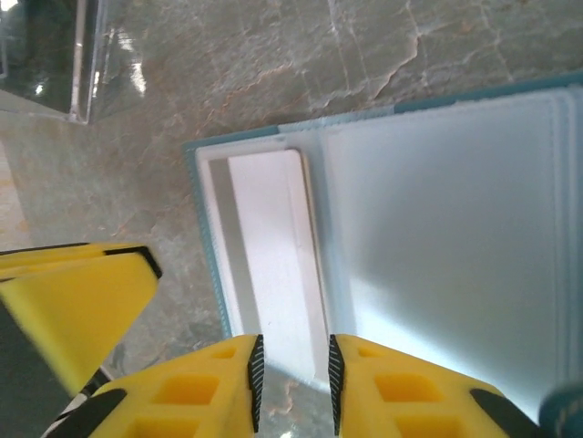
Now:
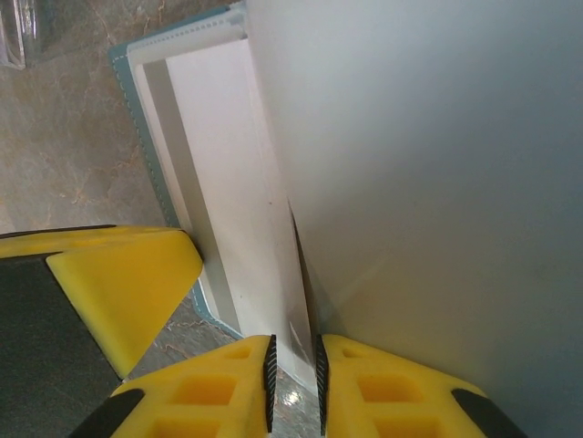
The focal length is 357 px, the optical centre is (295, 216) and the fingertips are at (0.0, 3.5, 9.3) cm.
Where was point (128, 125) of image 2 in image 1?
[183, 179]
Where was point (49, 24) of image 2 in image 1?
[121, 97]
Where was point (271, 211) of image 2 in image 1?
[299, 252]
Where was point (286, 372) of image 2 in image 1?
[302, 380]
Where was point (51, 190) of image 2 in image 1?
[90, 222]
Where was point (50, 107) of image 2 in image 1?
[106, 156]
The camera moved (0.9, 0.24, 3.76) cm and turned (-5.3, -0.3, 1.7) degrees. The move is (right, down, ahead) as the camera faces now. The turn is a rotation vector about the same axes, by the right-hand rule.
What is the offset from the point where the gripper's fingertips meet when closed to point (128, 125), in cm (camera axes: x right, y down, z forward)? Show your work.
Match in image 1: (183, 179)
Lens distortion: small
Without the rotation = (183, 179) rotated by (5.3, 0.3, -1.7) degrees = (182, 149)
Disparity in x = 182 - 128 = 54 px
Pixels from centre = 182 - 295 = -113 px
Depth = (focal length × move right - pixels from centre × move ahead) / disparity = (357 × 0.9 - (-113) × 3.76) / 54 = (321.3 - (-424.88)) / 54 = 746.18 / 54 = 13.8 cm
Right of the camera = (x - centre x) × depth / focal length = (128 - 295) × 13.8 / 357 = -6.5 cm
Down from the camera = (y - centre y) × depth / focal length = (125 - 216) × 13.8 / 357 = -3.5 cm
Offset = (right, down, depth) - fingertips = (-6.5, -3.5, 13.8) - (0.0, 3.5, 9.3) = (-6.5, -7.0, 4.5) cm
Between the fingers? no
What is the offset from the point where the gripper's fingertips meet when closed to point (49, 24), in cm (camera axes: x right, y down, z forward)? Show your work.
Match in image 1: (121, 97)
Lens distortion: small
Without the rotation = (121, 97) rotated by (5.3, 0.3, -1.7) degrees = (113, 65)
Disparity in x = 113 - 49 = 64 px
Pixels from centre = 113 - 295 = -182 px
Depth = (focal length × move right - pixels from centre × move ahead) / disparity = (357 × 0.9 - (-182) × 3.76) / 64 = (321.3 - (-684.32)) / 64 = 1005.62 / 64 = 15.7 cm
Right of the camera ≈ -11.0 cm
Down from the camera ≈ -8.6 cm
Offset = (right, down, depth) - fingertips = (-11.0, -8.6, 15.7) - (0.0, 3.5, 9.3) = (-11.0, -12.1, 6.4) cm
Between the fingers? no
